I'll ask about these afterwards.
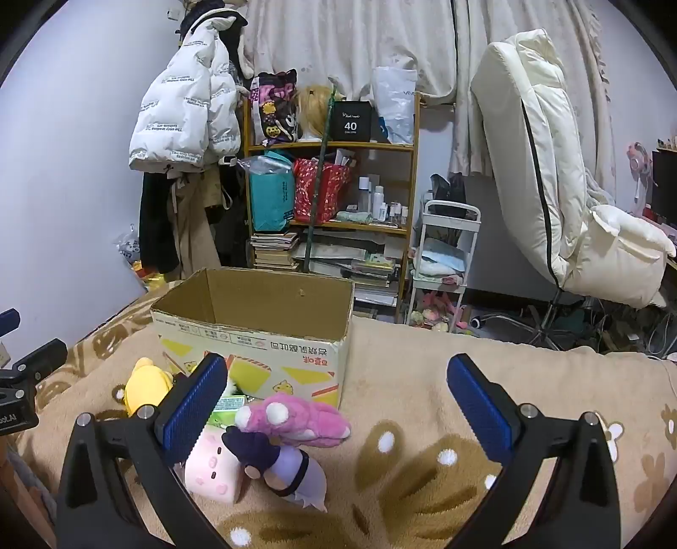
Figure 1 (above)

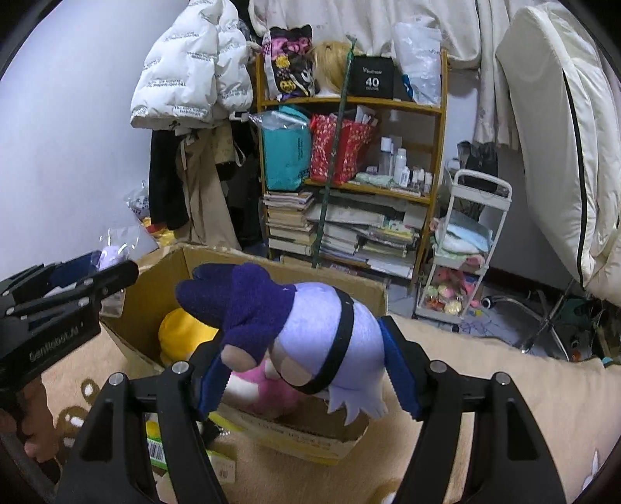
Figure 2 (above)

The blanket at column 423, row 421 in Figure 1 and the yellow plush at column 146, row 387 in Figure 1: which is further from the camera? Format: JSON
{"estimate": "blanket"}
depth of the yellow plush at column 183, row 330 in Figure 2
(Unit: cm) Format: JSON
{"estimate_cm": 22.7}
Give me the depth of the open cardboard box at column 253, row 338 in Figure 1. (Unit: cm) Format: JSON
{"estimate_cm": 24.8}
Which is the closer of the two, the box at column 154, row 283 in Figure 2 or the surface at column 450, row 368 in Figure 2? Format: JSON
{"estimate": "surface at column 450, row 368 in Figure 2"}
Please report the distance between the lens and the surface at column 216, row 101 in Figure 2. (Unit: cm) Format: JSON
{"estimate_cm": 68.4}
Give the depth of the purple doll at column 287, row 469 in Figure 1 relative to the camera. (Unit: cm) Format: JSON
{"estimate_cm": 17.4}
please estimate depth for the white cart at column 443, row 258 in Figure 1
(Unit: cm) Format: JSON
{"estimate_cm": 89.3}
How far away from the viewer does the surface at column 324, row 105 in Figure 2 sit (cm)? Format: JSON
{"estimate_cm": 76.0}
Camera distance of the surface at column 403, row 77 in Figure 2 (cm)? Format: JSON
{"estimate_cm": 60.2}
